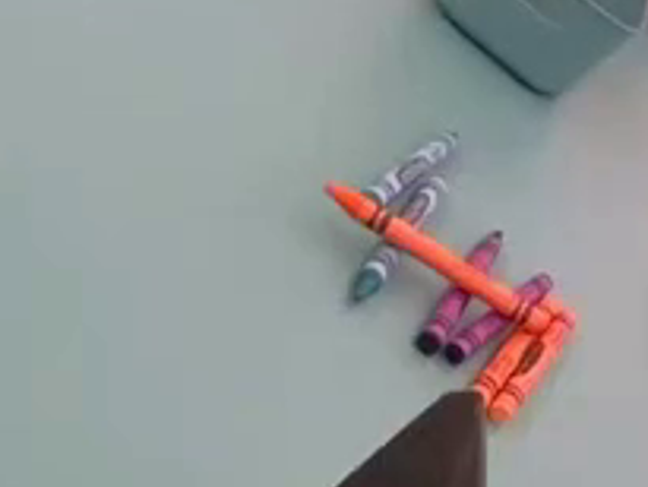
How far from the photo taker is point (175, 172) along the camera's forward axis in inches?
12.54

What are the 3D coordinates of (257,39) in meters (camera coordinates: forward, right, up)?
(0.396, -0.022, 0.075)

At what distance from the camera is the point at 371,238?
35.4cm

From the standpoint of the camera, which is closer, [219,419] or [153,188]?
[219,419]

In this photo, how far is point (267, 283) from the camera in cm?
30.9

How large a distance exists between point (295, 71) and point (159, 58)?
0.197 ft

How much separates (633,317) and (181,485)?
24.2 cm

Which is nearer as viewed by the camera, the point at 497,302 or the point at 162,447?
the point at 162,447

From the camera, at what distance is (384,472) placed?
86 millimetres

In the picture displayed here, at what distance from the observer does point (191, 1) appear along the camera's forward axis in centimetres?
38.8

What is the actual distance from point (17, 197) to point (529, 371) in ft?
0.543

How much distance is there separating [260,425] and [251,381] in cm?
1.4

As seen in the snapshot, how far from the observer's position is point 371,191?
1.210 ft

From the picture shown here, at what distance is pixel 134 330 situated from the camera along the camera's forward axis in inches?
10.59

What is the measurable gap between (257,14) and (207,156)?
9.7 centimetres

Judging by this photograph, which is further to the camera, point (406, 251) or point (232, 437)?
point (406, 251)

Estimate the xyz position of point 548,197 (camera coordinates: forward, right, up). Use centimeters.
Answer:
(45.1, 10.0, 2.1)

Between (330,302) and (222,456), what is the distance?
0.076 m

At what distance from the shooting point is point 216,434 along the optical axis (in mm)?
260

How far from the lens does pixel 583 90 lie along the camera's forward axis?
56.1 cm

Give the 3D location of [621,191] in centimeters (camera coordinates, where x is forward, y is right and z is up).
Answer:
(50.2, 14.8, 2.7)
